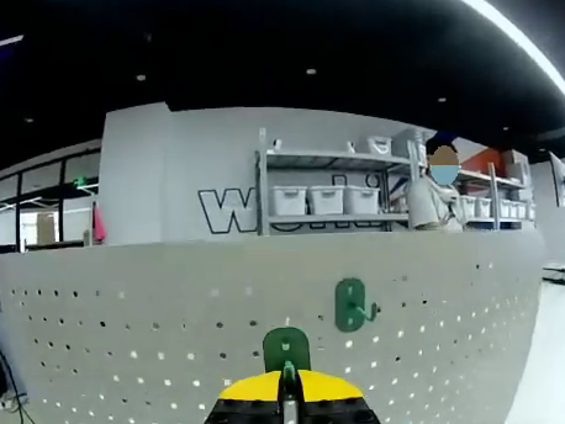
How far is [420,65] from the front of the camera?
7.089 ft

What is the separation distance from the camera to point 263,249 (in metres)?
0.186

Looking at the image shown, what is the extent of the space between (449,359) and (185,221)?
2598 mm

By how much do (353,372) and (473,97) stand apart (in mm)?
3661

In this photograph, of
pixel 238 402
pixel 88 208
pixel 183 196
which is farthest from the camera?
pixel 88 208

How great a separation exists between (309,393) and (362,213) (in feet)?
7.795

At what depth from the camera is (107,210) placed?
2251 millimetres

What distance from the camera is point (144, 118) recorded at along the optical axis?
8.148 feet

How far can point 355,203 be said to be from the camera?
232.4 centimetres

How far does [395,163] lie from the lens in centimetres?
259.6

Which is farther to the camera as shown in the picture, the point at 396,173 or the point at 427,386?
the point at 396,173

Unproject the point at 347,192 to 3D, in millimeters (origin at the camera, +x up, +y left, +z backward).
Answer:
(184, -591, -2351)

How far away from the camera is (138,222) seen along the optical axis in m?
2.328

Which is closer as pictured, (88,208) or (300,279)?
(300,279)

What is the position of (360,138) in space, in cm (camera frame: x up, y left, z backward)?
(90.6, -93.1, -298.0)

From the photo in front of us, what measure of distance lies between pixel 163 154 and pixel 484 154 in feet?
15.091

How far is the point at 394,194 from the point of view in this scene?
10.057 feet

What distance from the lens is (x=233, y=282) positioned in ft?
0.593

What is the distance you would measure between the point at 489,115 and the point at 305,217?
3.177 m

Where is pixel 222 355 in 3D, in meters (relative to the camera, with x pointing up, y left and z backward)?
(-0.109, 0.047, -0.175)

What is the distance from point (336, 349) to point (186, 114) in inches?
116.89

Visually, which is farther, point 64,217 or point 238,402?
point 64,217

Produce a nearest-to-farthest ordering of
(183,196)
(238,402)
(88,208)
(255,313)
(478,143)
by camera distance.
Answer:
(238,402)
(255,313)
(183,196)
(88,208)
(478,143)
